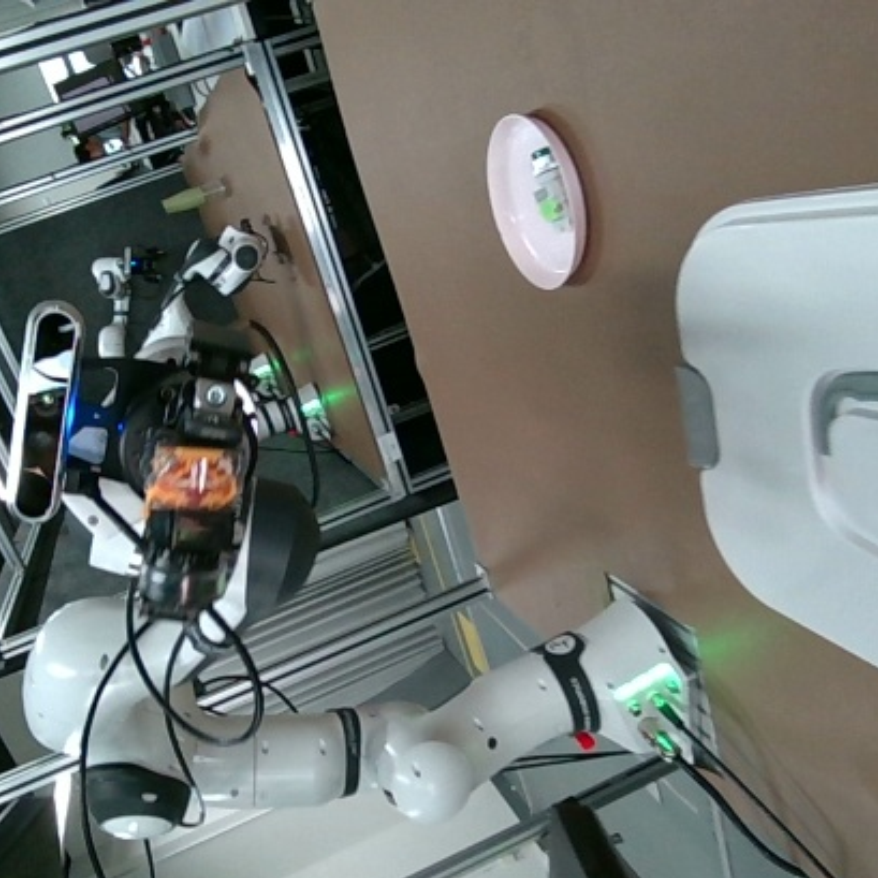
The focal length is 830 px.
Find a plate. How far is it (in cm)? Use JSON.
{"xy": [542, 235], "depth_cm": 89.7}
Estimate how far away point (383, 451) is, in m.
2.207
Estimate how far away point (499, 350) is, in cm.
116.3
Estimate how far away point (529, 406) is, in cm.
114.2
